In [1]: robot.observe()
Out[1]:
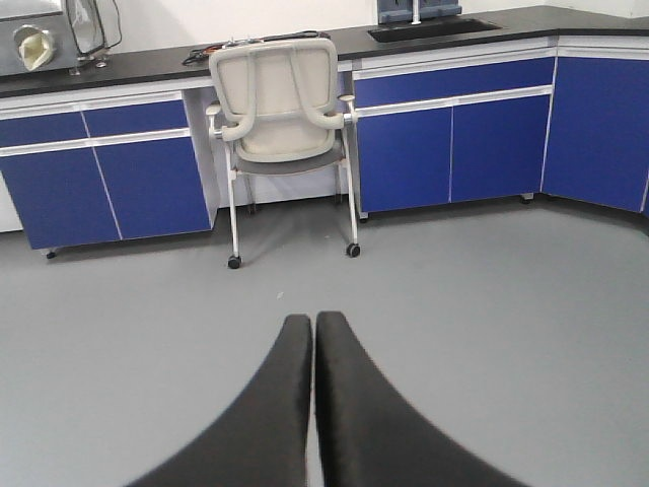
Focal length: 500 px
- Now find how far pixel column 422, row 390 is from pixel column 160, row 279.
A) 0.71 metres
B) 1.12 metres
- B
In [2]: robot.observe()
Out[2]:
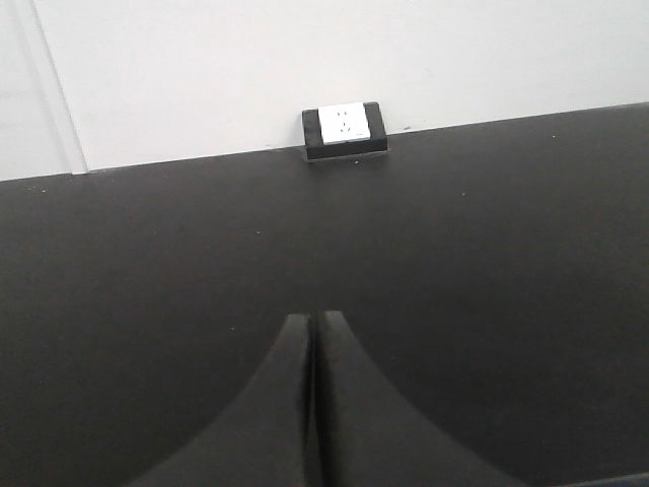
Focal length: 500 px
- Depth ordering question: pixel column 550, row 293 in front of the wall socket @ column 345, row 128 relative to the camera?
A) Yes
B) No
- A
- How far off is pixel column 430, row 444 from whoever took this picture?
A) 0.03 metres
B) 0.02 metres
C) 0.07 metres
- C
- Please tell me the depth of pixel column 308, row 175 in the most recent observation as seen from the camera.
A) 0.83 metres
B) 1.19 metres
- A
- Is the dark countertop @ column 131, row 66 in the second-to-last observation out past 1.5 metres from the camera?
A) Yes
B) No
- A
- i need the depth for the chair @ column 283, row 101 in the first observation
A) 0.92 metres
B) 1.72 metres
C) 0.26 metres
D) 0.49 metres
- B
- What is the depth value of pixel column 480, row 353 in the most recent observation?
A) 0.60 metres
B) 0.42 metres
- B
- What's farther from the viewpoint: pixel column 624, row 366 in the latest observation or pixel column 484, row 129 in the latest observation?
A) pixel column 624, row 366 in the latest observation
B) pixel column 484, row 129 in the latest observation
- B
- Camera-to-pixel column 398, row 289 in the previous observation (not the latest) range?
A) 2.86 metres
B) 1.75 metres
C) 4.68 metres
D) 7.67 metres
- B
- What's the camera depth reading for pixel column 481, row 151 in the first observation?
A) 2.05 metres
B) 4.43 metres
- A
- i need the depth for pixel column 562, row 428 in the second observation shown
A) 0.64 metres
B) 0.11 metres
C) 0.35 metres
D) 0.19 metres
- C
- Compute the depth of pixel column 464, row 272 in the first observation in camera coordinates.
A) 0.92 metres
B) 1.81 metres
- B
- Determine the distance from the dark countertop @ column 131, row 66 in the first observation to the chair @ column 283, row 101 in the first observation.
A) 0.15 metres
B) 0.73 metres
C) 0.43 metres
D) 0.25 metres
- B
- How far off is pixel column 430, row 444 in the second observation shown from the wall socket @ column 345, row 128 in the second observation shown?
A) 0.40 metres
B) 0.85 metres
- B
